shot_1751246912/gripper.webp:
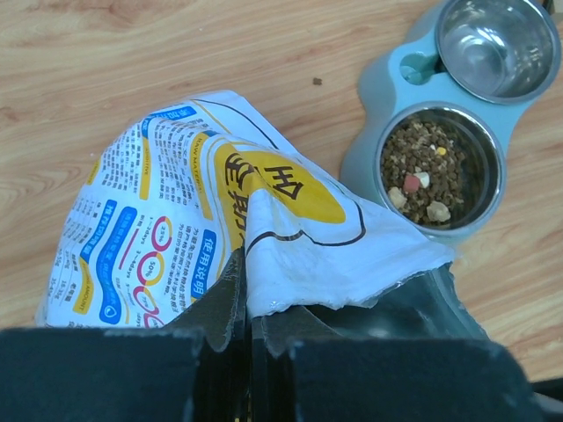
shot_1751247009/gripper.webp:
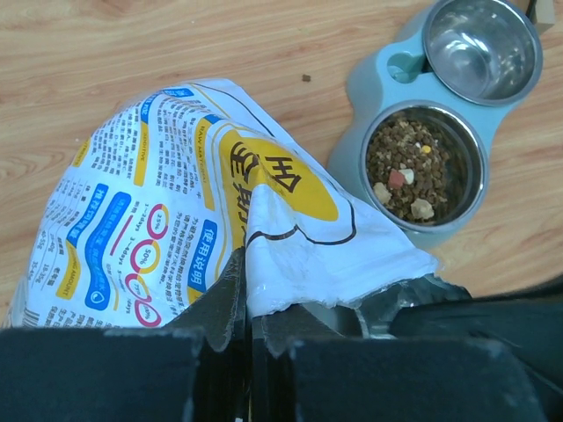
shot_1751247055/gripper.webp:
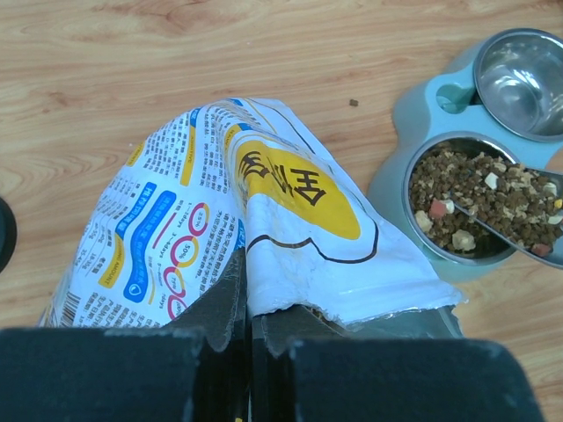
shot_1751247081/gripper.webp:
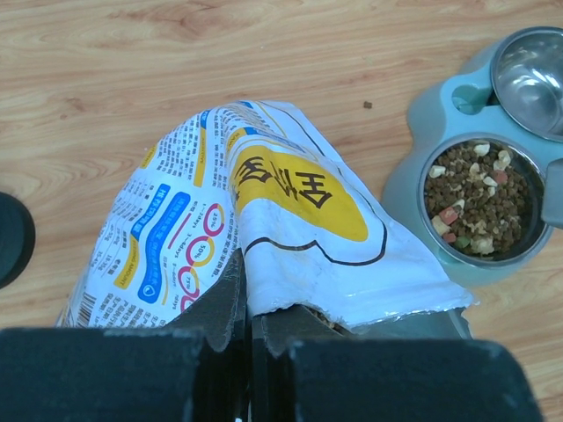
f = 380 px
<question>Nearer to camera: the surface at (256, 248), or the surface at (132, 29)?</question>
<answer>the surface at (256, 248)</answer>
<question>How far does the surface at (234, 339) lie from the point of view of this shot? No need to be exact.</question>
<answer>roughly 7cm</answer>
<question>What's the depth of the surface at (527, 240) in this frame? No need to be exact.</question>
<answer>roughly 38cm</answer>
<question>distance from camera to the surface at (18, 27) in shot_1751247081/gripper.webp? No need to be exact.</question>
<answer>roughly 43cm</answer>
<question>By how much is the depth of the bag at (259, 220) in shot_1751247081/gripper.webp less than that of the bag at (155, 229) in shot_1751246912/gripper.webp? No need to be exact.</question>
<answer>6cm</answer>
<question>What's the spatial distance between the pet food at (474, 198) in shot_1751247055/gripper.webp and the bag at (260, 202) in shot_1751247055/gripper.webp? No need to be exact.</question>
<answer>roughly 31cm</answer>
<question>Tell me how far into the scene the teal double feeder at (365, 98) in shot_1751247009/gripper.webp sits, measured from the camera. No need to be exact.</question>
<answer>roughly 41cm</answer>
